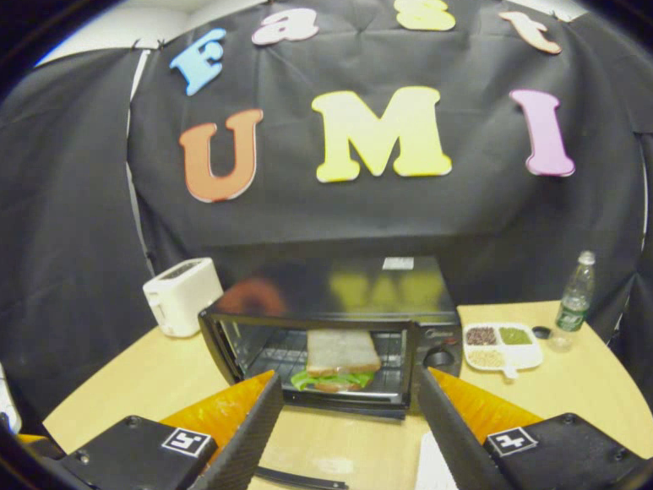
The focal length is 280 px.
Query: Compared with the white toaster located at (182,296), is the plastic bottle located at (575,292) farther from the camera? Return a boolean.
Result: false
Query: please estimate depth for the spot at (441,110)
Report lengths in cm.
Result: 61.8
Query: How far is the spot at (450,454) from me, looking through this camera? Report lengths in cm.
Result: 7.0
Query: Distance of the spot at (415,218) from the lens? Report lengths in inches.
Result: 27.4
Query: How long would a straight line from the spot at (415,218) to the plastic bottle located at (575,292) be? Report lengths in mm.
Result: 455
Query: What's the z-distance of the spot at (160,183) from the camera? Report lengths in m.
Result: 0.865
